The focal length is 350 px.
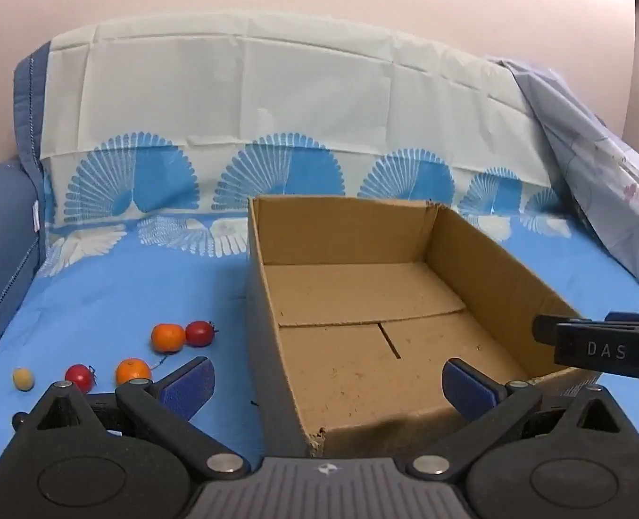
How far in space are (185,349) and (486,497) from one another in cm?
38.1

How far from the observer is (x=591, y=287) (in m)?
0.588

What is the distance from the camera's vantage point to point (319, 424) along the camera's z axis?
27.9 cm

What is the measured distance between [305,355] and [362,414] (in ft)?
0.293

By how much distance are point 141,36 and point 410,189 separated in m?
0.667

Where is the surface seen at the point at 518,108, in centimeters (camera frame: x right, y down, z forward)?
(57.0, -44.6, 83.2)

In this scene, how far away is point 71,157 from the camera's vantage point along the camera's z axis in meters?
0.503

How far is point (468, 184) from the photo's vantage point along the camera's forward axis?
2.740 ft

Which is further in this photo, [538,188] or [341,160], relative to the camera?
[538,188]

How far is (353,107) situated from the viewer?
68.6 centimetres

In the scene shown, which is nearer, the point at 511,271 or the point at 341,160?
the point at 511,271

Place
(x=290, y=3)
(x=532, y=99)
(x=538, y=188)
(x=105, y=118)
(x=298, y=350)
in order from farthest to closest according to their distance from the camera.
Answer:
1. (x=538, y=188)
2. (x=532, y=99)
3. (x=290, y=3)
4. (x=105, y=118)
5. (x=298, y=350)

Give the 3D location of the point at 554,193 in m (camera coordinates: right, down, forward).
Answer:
(0.763, -0.227, 0.946)

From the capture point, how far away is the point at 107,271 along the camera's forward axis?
46.9 cm

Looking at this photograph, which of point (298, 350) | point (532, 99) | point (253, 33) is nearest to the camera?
point (298, 350)

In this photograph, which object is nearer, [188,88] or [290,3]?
[188,88]

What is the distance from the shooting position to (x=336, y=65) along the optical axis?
645 millimetres

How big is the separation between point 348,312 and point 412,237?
0.573 feet

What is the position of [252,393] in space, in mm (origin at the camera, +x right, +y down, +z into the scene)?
(-69, 134, 330)

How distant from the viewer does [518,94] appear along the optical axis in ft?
2.703

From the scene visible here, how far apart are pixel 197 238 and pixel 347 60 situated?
0.468m

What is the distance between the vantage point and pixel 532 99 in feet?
2.730

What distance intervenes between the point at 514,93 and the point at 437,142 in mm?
347
